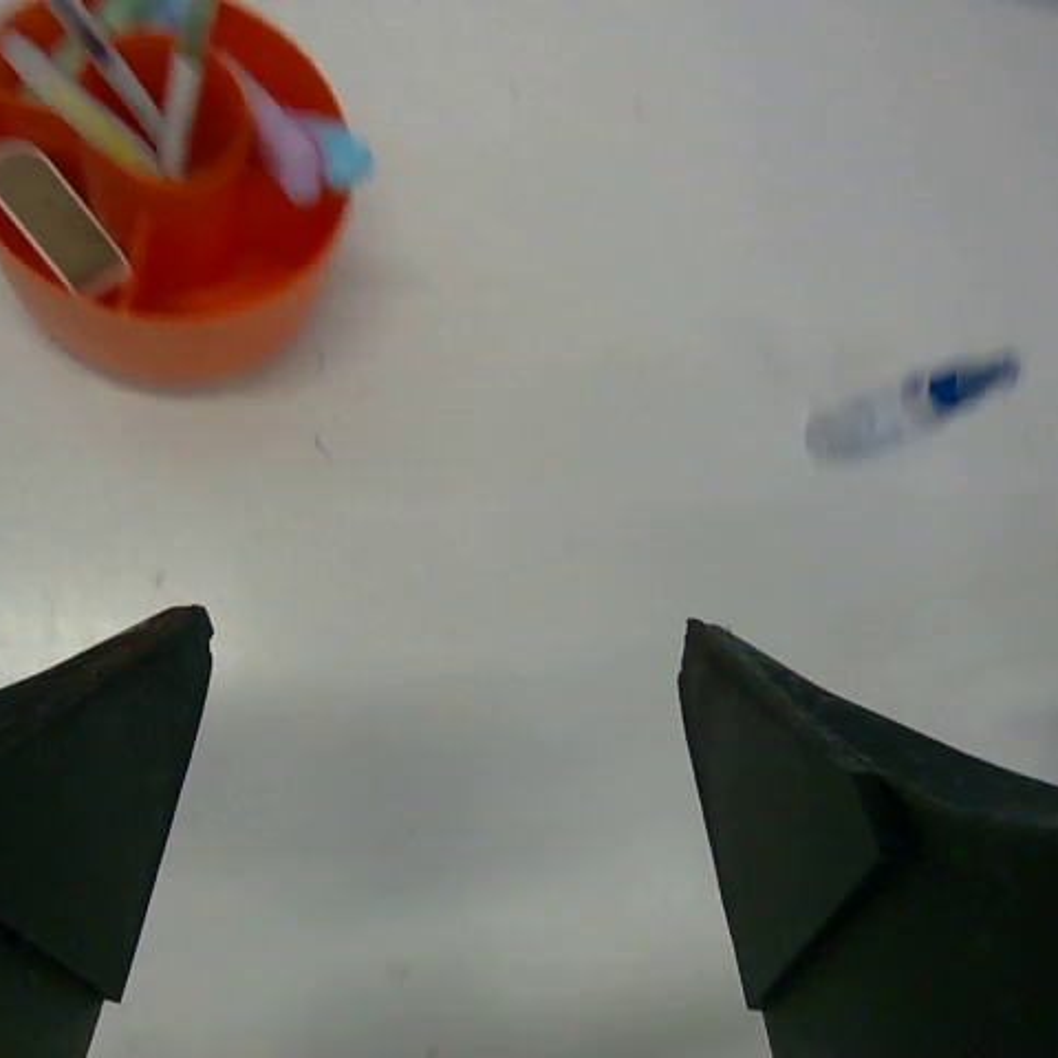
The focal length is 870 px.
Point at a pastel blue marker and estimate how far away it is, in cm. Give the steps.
Position in the image: (878, 419)
Edges: (905, 380), (925, 431)
Size in pixels = √((925 - 905)² + (431 - 380)²) = 55 px
Real size ≈ 3.0 cm
Distance from the camera = focal length · real size / size in pixels = 870 · 3.0 / 55 = 47.5 cm
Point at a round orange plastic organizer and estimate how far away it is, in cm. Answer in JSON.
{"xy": [225, 254], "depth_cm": 37.1}
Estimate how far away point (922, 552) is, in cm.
54.6
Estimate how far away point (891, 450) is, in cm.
55.1
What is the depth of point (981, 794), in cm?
7.3
